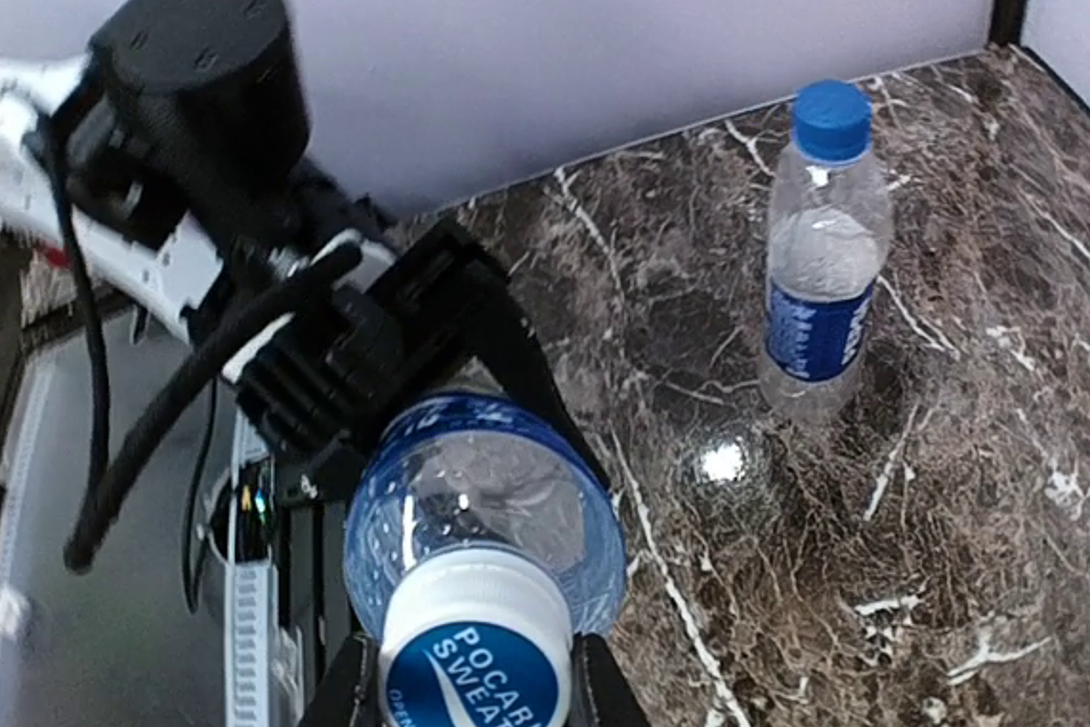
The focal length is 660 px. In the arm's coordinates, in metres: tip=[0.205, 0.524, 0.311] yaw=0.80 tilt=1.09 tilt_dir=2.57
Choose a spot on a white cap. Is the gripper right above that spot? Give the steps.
White cap: at (476, 647)
Where the gripper would land: (474, 665)
Offset right in the picture ~ 0.006 m
Offset up in the picture ~ 0.001 m
Picture right, in the arm's axes = (cos(yaw), sin(yaw)) = (cos(0.80), sin(0.80)) = (0.697, 0.717)
Picture up, in the arm's axes = (-sin(yaw), cos(yaw)) = (-0.717, 0.697)
Move = offset right * picture right + offset up * picture up = 0.006 * (0.697, 0.717) + 0.001 * (-0.717, 0.697) = (0.003, 0.005) m
Goal = tip + move = (0.205, 0.524) + (0.003, 0.005) = (0.208, 0.529) m
Length of the move = sqrt(0.003**2 + 0.005**2) = 0.006 m
Lined up (within 0.02 m)? 0.006 < 0.02, so yes
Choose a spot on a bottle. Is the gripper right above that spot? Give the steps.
Bottle: at (483, 552)
Where the gripper would land: (474, 665)
Offset right in the picture ~ 0.005 m
Offset up in the picture ~ 0.016 m
Picture right, in the arm's axes = (cos(yaw), sin(yaw)) = (cos(0.80), sin(0.80)) = (0.697, 0.717)
Picture up, in the arm's axes = (-sin(yaw), cos(yaw)) = (-0.717, 0.697)
Move = offset right * picture right + offset up * picture up = 0.005 * (0.697, 0.717) + 0.016 * (-0.717, 0.697) = (-0.008, 0.015) m
Goal = tip + move = (0.205, 0.524) + (-0.008, 0.015) = (0.197, 0.539) m
Length of the move = sqrt((-0.008)**2 + 0.015**2) = 0.017 m
Lined up (within 0.02 m)? 0.017 < 0.02, so yes
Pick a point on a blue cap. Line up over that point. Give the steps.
Blue cap: at (831, 113)
Where the gripper would land: (474, 665)
Offset right in the picture ~ 0.116 m
Offset up in the picture ~ 0.171 m
Picture right, in the arm's axes = (cos(yaw), sin(yaw)) = (cos(0.80), sin(0.80)) = (0.697, 0.717)
Picture up, in the arm's axes = (-sin(yaw), cos(yaw)) = (-0.717, 0.697)
Move = offset right * picture right + offset up * picture up = 0.116 * (0.697, 0.717) + 0.171 * (-0.717, 0.697) = (-0.042, 0.202) m
Goal = tip + move = (0.205, 0.524) + (-0.042, 0.202) = (0.163, 0.726) m
Length of the move = sqrt((-0.042)**2 + 0.202**2) = 0.206 m
Lined up before the move (within 0.02 m)? 0.206 >= 0.02, so no
